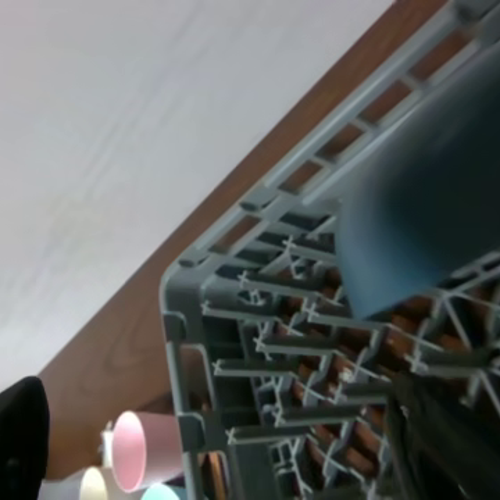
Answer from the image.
Input: Which way should the end effector shift to line up with the grey rack @ column 259, row 261, left or right?
Output: Right
Input: Looking at the image, does the pink cup @ column 147, row 453 sit to the right of the end effector?
Output: Nope
Input: Guess how far the grey rack @ column 259, row 261 is from the lens. Report lengths in centimetres.
Output: 43.6 cm
